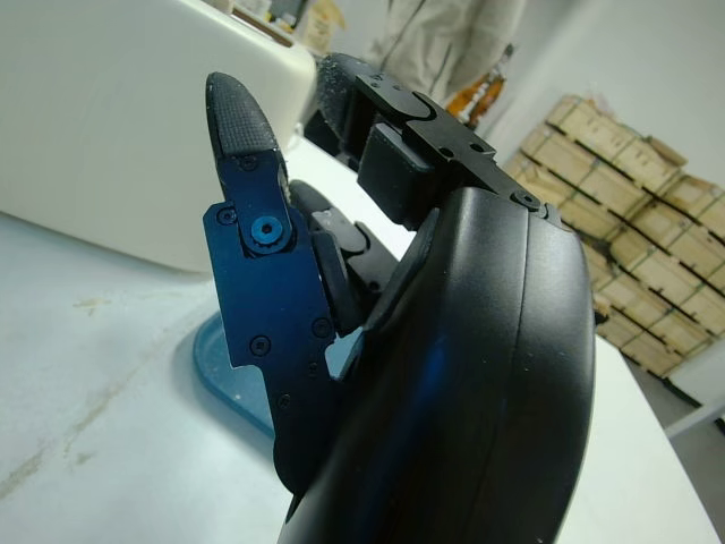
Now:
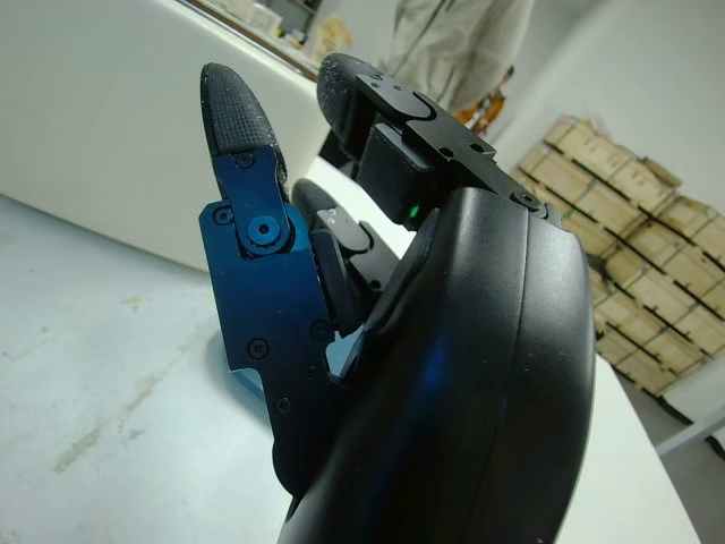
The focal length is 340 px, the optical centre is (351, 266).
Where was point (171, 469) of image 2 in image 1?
[126, 498]
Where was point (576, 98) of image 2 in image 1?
[577, 76]
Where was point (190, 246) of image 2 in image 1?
[156, 240]
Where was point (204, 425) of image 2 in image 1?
[167, 444]
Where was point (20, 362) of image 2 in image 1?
out of view
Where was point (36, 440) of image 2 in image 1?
out of view
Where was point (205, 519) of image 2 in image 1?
out of view
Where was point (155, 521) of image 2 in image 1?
out of view
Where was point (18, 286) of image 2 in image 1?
out of view
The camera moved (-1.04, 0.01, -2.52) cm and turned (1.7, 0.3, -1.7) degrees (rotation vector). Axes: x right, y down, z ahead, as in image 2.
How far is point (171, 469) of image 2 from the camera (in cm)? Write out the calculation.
Same point in image 1: (126, 498)
Lens distortion: small
Without the rotation = (126, 498) rotated by (-1.7, -0.3, 1.7) degrees = (112, 507)
Parallax in x = 112 - 171 = -59 px
Pixels from centre = 112 - 351 = -239 px
Depth = (focal length · move right - pixels from centre · move ahead) / parallax = (340 · (-1.04) - (-239) · (-2.52)) / (-59) = (-353.6 - 602.28) / (-59) = -955.88 / (-59) = 16.2 cm
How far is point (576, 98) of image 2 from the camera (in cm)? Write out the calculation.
Same point in image 1: (577, 76)
Lens distortion: small
Without the rotation = (577, 76) rotated by (-1.7, -0.3, 1.7) degrees = (576, 96)
Parallax in y = 96 - 98 = -2 px, too small to triangulate
Depth ≈ 237.7 cm
